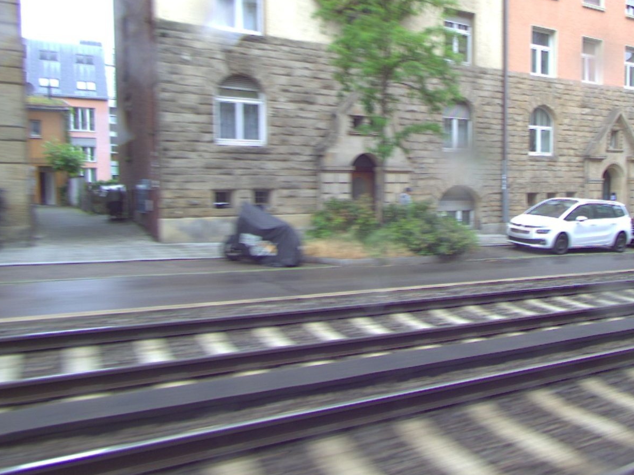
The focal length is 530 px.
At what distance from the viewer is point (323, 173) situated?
55.2 feet

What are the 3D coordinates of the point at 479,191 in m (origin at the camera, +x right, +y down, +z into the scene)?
(6.35, -1.71, 19.96)

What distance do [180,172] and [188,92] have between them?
7.17ft

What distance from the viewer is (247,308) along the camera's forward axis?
7.30 metres

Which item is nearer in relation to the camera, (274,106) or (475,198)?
(274,106)

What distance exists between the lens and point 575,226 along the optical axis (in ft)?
51.1

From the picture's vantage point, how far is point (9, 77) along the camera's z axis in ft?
43.6

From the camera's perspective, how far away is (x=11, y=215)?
13.6 metres

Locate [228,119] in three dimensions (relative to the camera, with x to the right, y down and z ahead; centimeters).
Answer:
(-268, -351, 1632)

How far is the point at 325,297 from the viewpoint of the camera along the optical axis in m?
7.85

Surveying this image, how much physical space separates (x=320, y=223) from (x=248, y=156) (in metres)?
3.59

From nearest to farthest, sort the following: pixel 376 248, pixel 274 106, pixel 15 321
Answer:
pixel 15 321 < pixel 376 248 < pixel 274 106

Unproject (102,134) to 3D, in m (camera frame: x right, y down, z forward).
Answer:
(-22.46, -10.56, 57.45)

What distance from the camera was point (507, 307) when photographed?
798 cm

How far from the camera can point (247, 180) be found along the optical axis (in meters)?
16.0

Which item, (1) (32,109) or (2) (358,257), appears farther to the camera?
(1) (32,109)

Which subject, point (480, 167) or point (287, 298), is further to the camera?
point (480, 167)

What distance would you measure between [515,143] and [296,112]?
31.6ft

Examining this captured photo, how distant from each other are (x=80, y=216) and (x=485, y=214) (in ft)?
56.8

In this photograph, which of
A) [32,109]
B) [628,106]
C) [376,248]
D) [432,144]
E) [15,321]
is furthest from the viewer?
[32,109]

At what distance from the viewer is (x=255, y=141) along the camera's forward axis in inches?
645

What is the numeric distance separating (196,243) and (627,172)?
66.0ft

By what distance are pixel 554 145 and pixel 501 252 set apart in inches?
364
